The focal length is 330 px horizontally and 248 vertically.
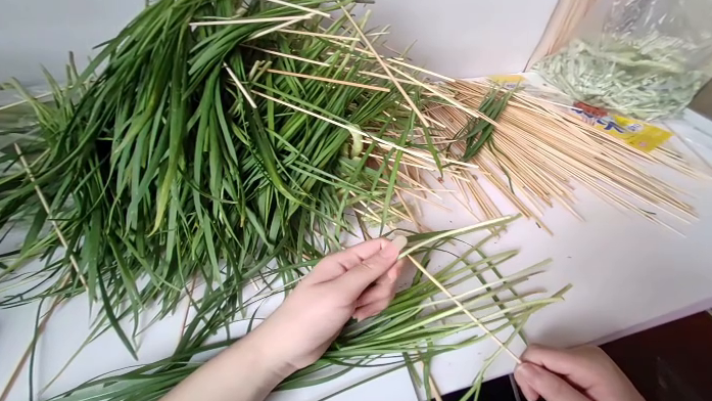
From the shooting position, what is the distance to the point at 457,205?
1.204 ft

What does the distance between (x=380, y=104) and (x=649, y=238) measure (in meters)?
0.353

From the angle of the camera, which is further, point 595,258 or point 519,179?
point 519,179

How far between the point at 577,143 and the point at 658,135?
14.2 cm

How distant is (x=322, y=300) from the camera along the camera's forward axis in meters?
0.215

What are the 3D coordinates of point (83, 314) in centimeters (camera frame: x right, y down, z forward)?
(-22.3, 12.6, 32.6)

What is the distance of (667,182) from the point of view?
0.352 meters

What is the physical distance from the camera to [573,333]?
0.258 meters

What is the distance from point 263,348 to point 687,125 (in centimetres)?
67.9

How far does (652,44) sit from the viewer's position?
0.374 metres

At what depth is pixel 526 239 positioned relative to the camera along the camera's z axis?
1.066ft

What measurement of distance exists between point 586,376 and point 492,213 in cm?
20.7

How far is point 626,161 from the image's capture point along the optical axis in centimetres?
37.9

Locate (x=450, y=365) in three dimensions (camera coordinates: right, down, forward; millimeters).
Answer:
(76, 174, 256)

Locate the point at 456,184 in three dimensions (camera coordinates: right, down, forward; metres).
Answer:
(0.126, -0.027, 0.391)

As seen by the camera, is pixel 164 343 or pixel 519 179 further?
pixel 519 179

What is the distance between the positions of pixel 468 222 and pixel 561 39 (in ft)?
1.729

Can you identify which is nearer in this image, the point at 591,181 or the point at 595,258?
the point at 595,258

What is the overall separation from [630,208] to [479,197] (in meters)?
0.178

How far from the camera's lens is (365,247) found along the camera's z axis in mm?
248

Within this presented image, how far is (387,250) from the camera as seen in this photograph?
0.772ft
